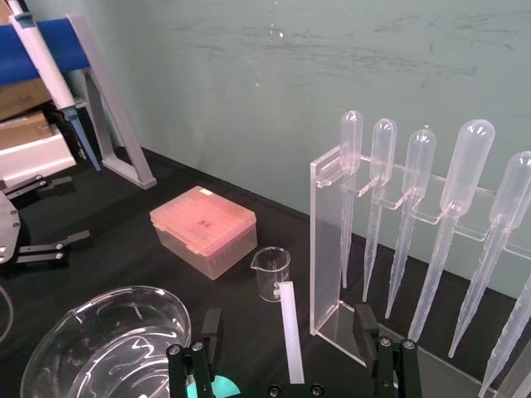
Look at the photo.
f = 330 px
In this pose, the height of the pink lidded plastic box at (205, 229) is 2.1 in.
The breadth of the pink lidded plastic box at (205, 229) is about 5.0 in.
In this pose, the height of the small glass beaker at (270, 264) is 1.9 in.
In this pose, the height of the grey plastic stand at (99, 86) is 10.2 in.
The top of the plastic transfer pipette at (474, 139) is 9.2 in above the table.
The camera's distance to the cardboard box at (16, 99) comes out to 55.8 in.
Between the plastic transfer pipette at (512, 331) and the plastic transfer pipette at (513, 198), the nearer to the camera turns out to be the plastic transfer pipette at (513, 198).
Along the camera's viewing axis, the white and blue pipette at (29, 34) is 16.3 in out.
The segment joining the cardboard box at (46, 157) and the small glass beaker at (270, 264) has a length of 58.0 in.
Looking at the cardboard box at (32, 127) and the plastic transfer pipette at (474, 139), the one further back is the cardboard box.
